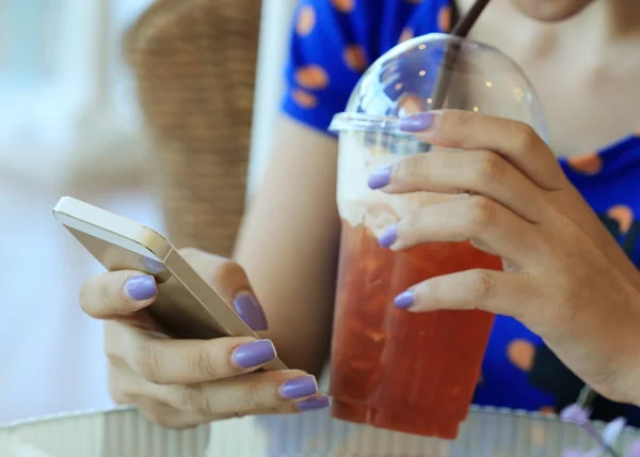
The longest measurement of the red iced drink at (374, 274) is around 18.5 centimetres.
Comparing how far the white smartphone and the domed plastic lid are from the camera, the farther is the domed plastic lid.
distance from the white smartphone at (160, 263) to the domed plastic lid at (424, 75) is roughly 16.8 centimetres
In the real world, the longest dimension of the white smartphone is about 11.4 centimetres.
